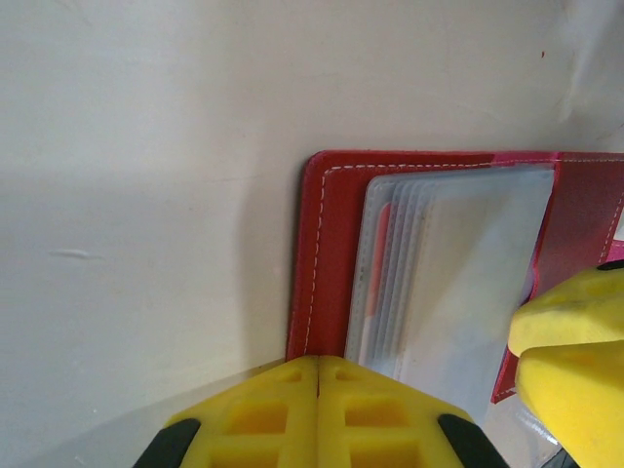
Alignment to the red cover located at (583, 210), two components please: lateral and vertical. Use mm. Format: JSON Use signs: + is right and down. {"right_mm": 105, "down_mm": -15}
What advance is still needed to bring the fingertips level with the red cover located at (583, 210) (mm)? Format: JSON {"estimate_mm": 70}
